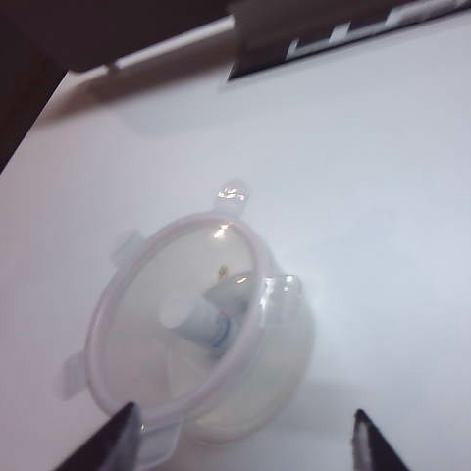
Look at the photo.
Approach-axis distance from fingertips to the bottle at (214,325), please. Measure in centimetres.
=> 19.3cm
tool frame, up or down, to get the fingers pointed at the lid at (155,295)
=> Down
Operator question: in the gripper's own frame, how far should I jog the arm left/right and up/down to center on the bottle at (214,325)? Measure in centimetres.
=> Left: 5.1cm, then down: 15.8cm
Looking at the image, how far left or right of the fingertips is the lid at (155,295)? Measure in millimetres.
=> Left: 103mm
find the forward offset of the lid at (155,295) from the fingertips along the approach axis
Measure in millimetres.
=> 220mm
